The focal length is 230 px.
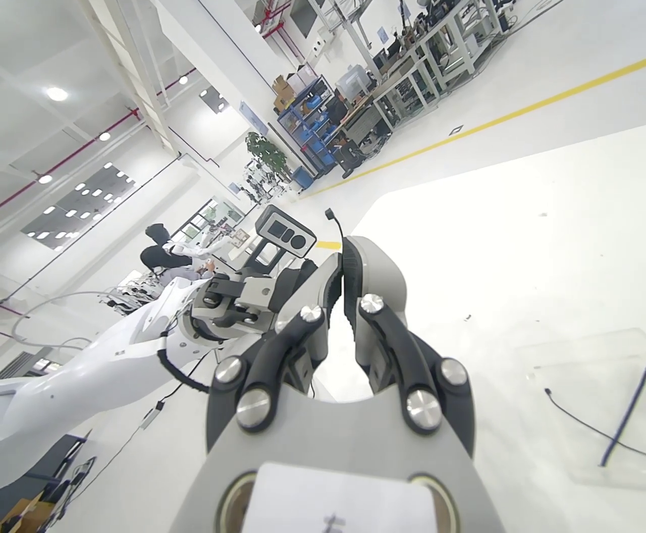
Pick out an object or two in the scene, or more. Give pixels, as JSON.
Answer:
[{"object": "zip tie", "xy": [330, 214]}]

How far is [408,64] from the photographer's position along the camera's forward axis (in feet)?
11.545

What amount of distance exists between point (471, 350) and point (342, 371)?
0.724 ft

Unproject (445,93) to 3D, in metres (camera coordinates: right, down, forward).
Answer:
(1.612, -2.437, 3.517)

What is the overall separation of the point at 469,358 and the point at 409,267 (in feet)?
0.700

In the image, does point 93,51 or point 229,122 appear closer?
point 93,51

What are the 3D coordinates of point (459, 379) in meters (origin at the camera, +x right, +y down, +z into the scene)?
(0.035, 0.038, 0.066)

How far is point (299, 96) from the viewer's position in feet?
12.833

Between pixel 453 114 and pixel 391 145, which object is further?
pixel 391 145

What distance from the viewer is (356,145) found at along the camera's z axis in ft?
13.127

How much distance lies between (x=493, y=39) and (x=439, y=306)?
4.930 m

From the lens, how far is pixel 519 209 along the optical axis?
390 mm

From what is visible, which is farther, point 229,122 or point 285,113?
point 229,122

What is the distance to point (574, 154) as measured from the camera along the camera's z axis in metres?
0.386

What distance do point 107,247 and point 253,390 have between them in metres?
7.666

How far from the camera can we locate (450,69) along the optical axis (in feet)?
11.295

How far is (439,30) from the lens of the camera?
10.740 ft

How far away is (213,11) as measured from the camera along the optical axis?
3.422 metres
